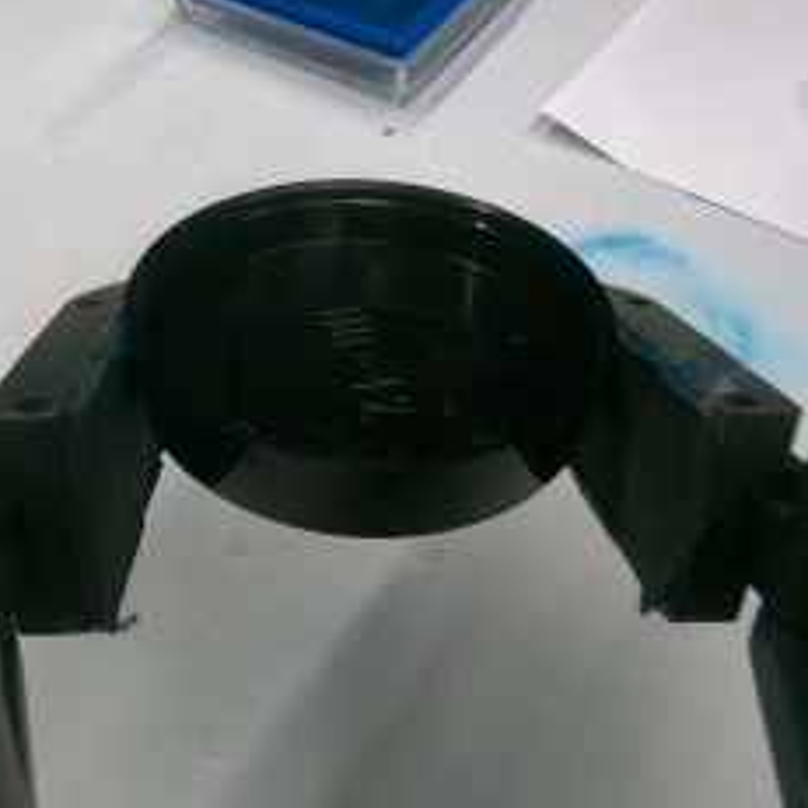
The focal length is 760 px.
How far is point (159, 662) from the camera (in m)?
0.139
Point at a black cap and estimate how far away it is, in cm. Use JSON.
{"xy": [372, 351], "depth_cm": 9.5}
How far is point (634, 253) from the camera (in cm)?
17.1
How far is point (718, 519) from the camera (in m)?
0.072
